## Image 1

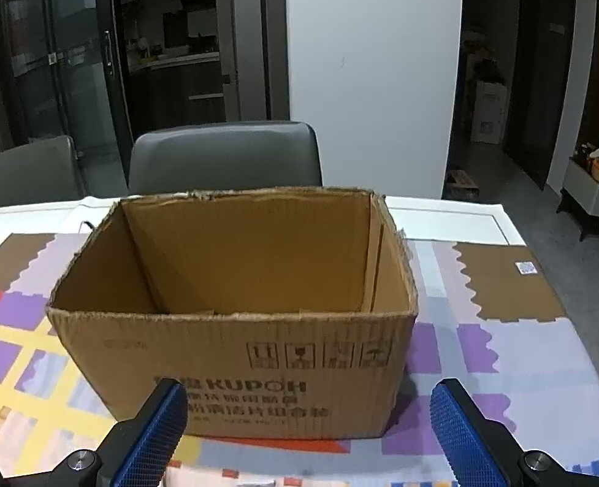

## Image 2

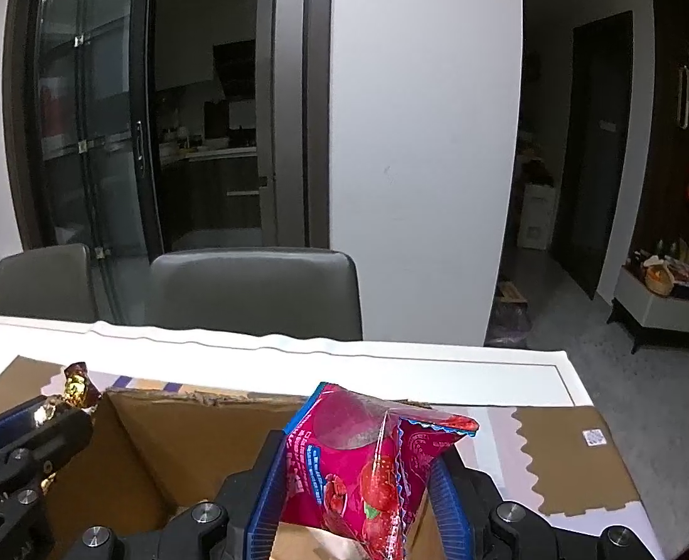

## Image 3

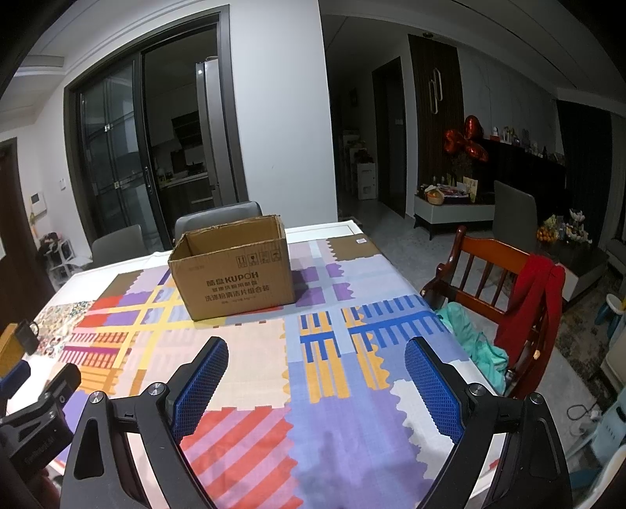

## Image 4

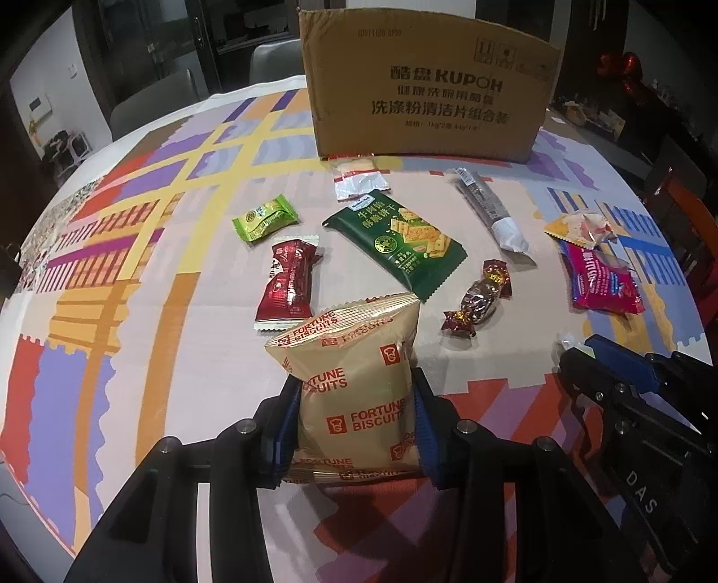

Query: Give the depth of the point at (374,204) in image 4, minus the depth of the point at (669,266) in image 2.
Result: -56.0 inches.
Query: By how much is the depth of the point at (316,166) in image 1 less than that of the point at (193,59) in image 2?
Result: 90.4 inches.
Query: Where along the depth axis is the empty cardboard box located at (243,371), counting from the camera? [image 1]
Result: 8.7 inches.
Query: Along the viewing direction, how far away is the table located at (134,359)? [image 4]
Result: 5.8 inches.
